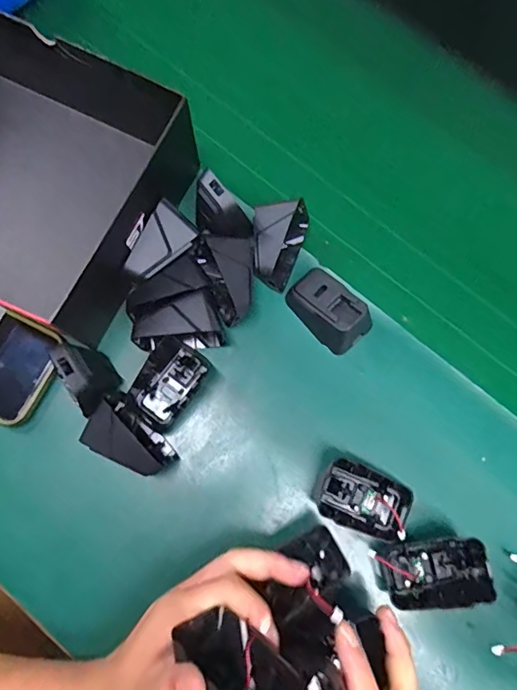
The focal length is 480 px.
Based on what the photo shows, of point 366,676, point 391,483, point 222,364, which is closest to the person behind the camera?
point 366,676

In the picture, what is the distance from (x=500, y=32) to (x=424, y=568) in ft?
3.468

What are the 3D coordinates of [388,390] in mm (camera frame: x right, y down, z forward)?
(104, 36, 388)

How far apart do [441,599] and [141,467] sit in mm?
229

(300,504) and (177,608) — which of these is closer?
(177,608)

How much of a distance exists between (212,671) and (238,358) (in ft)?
0.686

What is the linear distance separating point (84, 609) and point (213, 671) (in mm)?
129

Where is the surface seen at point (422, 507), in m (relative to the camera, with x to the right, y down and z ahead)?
(0.126, 0.125, 0.370)

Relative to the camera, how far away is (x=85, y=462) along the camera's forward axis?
37.4 cm

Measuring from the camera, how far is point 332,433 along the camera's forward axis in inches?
15.16

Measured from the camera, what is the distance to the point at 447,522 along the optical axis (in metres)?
0.369

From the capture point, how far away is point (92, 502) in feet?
1.203

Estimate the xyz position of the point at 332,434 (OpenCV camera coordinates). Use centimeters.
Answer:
(5.9, 7.2, 38.5)

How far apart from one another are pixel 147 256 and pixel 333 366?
0.554ft

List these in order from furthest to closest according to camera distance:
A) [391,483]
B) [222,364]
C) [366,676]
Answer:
[222,364]
[391,483]
[366,676]

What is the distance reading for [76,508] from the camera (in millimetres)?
365

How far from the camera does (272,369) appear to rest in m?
0.388

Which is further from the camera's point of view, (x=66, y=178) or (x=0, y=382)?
(x=66, y=178)

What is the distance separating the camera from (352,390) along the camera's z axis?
389mm

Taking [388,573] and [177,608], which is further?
[388,573]

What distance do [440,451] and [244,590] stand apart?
18.8cm

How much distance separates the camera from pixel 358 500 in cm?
36.1

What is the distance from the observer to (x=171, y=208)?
0.370m
